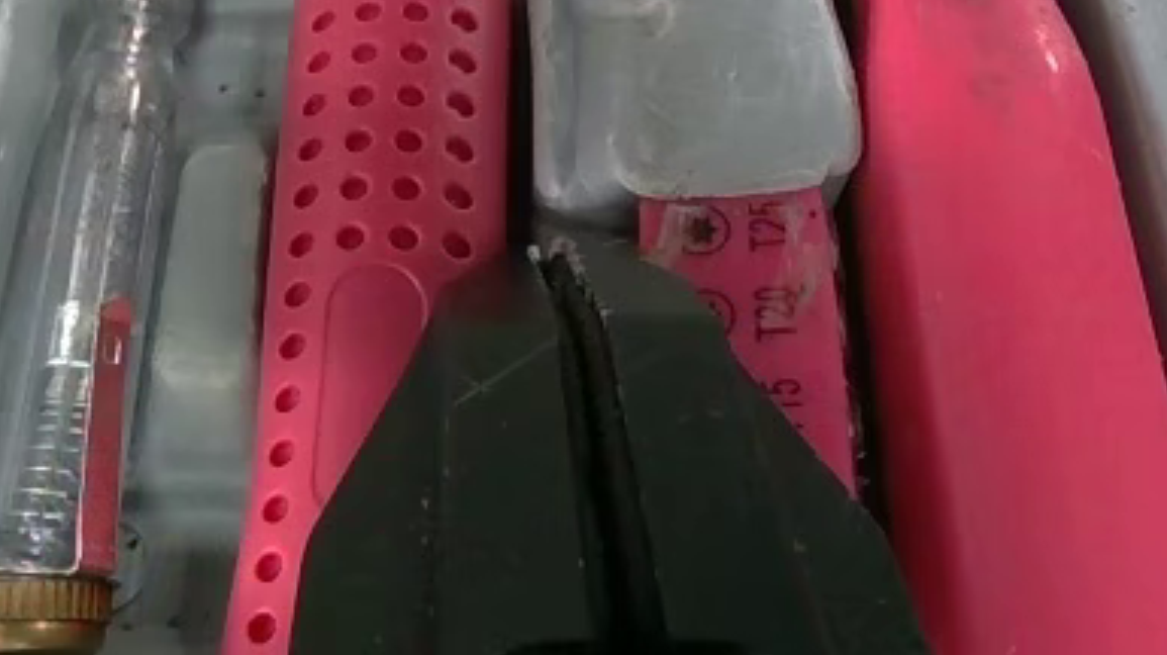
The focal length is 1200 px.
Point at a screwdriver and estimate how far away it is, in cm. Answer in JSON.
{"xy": [1035, 474], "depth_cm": 9.1}
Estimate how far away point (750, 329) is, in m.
0.101
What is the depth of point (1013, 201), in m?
0.101
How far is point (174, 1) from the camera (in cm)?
12.8
